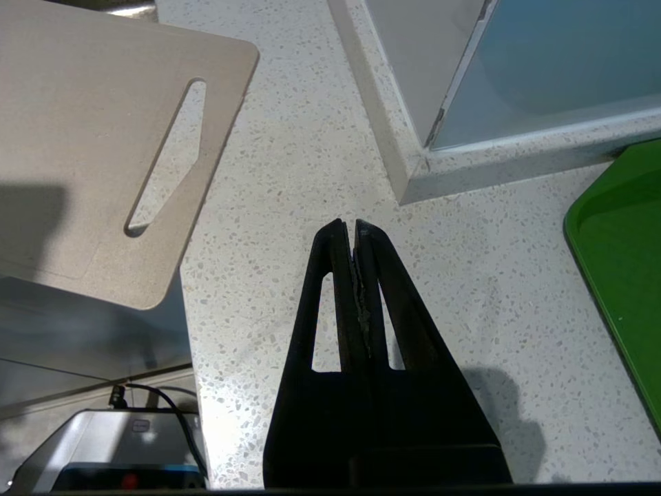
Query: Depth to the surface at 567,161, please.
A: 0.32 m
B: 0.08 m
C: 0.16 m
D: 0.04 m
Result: A: 0.32 m
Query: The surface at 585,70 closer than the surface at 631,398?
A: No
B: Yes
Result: B: Yes
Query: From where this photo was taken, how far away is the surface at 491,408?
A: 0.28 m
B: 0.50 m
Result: A: 0.28 m
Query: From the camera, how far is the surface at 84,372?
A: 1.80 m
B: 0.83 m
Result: B: 0.83 m
